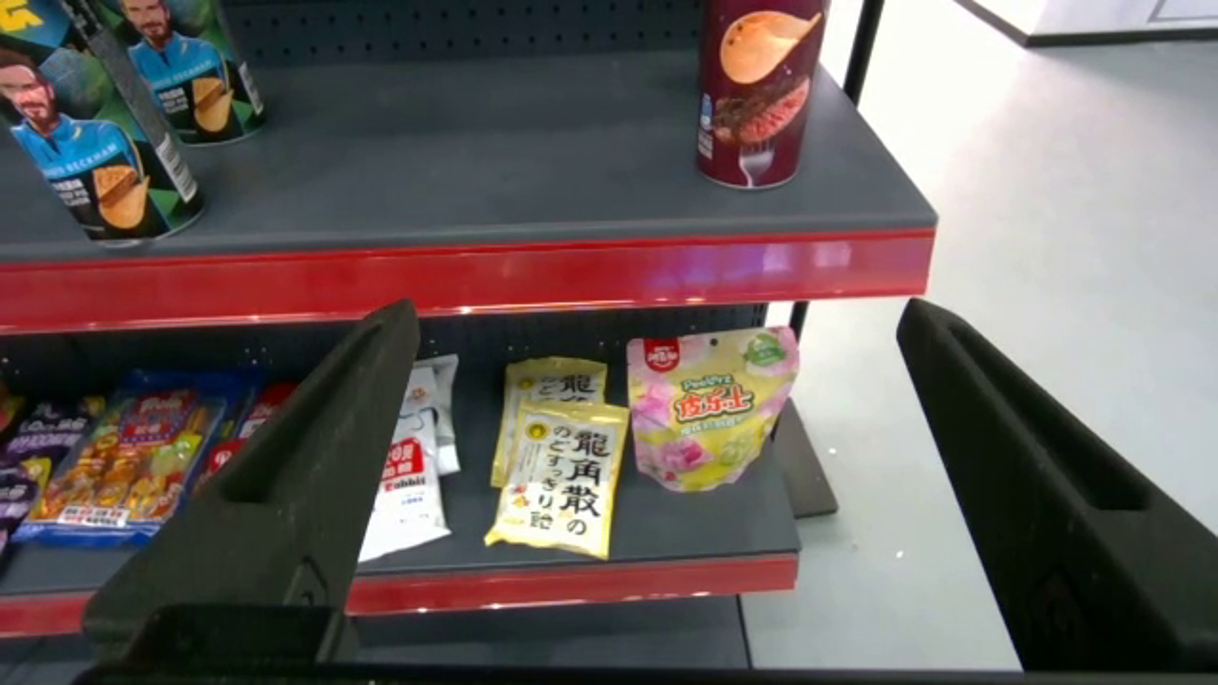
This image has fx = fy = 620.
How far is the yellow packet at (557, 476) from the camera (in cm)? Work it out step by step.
Real span: about 12.3 cm
Endpoints: (511, 469), (615, 485)
Span in the image = sqrt((615 - 511)^2 + (485 - 469)^2) = 105 px
Distance from the camera = focal length * real span / span in the image = 620 * 12.3 / 105 = 72.6 cm
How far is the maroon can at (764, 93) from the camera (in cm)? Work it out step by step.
Real span: about 6.2 cm
Endpoints: (701, 91), (810, 95)
Span in the image = sqrt((810 - 701)^2 + (95 - 91)^2) = 109 px
Distance from the camera = focal length * real span / span in the image = 620 * 6.2 / 109 = 35.3 cm
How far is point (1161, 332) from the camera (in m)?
1.738
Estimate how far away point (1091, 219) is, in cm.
206.7
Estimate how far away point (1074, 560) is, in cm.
7.8
